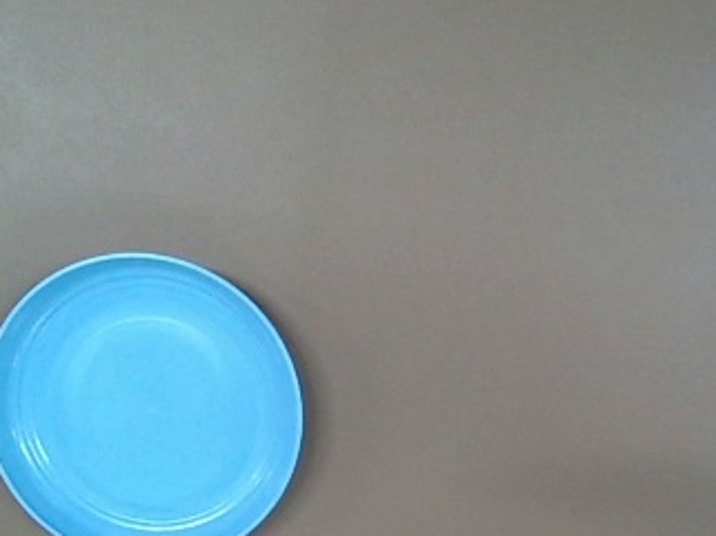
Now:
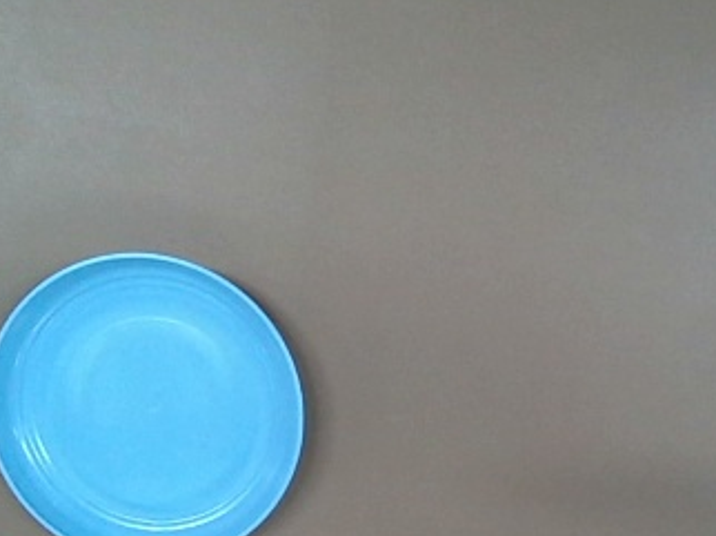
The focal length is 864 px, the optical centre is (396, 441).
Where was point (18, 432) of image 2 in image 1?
[17, 433]
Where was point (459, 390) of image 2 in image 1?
[458, 388]
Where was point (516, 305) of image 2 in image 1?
[515, 303]
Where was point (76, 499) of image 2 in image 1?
[76, 500]
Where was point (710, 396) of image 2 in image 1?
[710, 393]
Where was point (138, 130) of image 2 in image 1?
[135, 129]
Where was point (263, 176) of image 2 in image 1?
[260, 175]
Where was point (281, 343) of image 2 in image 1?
[279, 342]
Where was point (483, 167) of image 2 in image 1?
[481, 165]
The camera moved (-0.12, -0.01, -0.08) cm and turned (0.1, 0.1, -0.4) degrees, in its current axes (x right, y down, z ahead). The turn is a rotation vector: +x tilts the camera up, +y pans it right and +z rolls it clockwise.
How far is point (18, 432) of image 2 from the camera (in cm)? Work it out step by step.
Match in image 1: (17, 433)
Lens distortion: small
With the camera's turn undone = (17, 433) rotated by (-0.1, -0.1, 0.4) degrees = (15, 432)
Shift in x = 15 − 18 = -3 px, too small to triangulate
Estimated depth ≈ 54.7 cm
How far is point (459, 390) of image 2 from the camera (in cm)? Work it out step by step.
Match in image 1: (458, 388)
Lens distortion: small
With the camera's turn undone = (458, 388) rotated by (-0.1, -0.1, 0.4) degrees = (457, 390)
Shift in x = 457 − 459 = -2 px, too small to triangulate
Estimated depth ≈ 55.8 cm
